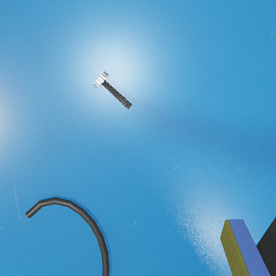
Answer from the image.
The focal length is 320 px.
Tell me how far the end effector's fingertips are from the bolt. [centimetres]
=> The gap is 15.4 centimeters.
